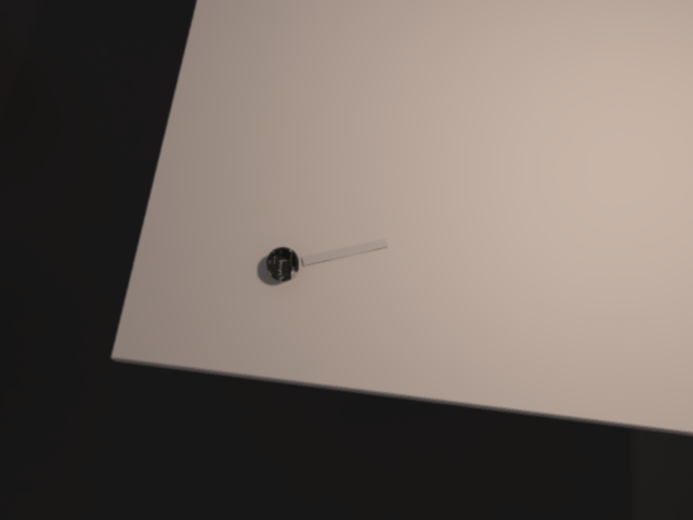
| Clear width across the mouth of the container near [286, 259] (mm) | 43 mm |
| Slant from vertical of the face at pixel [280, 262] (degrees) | 90° |
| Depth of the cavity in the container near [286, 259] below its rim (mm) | 17 mm |
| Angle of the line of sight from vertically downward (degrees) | 19° |
